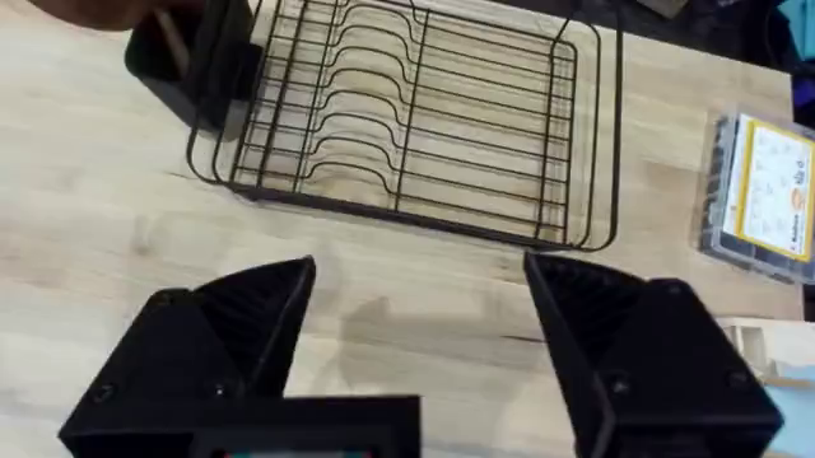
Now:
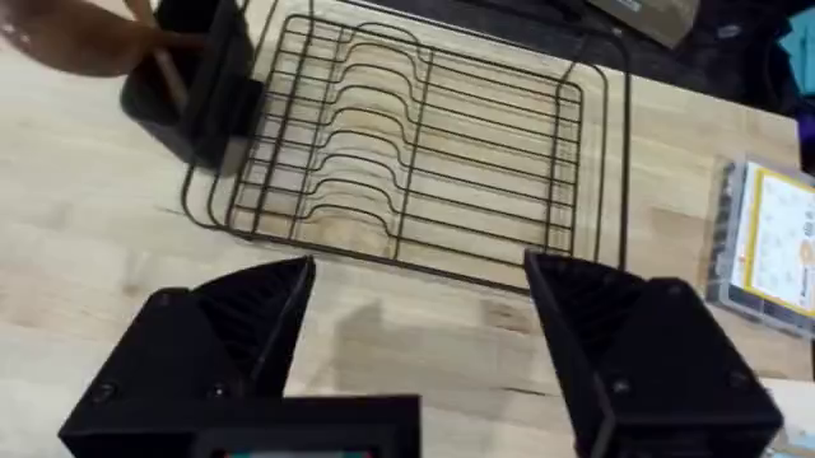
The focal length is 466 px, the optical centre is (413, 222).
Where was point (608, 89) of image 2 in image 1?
[601, 47]
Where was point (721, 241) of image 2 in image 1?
[713, 191]
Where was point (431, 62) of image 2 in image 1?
[426, 24]
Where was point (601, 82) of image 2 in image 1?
[595, 40]
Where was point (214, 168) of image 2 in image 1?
[217, 130]
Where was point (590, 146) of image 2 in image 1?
[584, 104]
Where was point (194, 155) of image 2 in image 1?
[197, 115]
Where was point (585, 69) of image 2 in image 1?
[579, 28]
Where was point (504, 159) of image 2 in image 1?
[500, 117]
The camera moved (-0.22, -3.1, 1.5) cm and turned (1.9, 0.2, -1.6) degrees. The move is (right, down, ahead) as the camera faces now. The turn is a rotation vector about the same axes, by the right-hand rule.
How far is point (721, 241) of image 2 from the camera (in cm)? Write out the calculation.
In image 1: (713, 191)
Lens distortion: small
Corrected for the turn = (713, 191) rotated by (-1.9, -0.2, 1.6) degrees = (711, 215)
Disparity in y = 215 − 241 = -26 px
Pixels from centre = 215 − 222 = -7 px
Depth = (focal length × move down − pixels from centre × move ahead) / disparity = (466 × (-3.1) − (-7) × 1.5) / (-26) = (-1444.6 − (-10.5)) / (-26) = -1434.1 / (-26) = 55.2 cm
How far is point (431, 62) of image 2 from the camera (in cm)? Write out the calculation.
In image 1: (426, 24)
Lens distortion: small
Corrected for the turn = (426, 24) rotated by (-1.9, -0.2, 1.6) degrees = (429, 42)
Disparity in y = 42 − 62 = -20 px
Pixels from centre = 42 − 222 = -180 px
Depth = (focal length × move down − pixels from centre × move ahead) / disparity = (466 × (-3.1) − (-180) × 1.5) / (-20) = (-1444.6 − (-270)) / (-20) = -1174.6 / (-20) = 58.7 cm
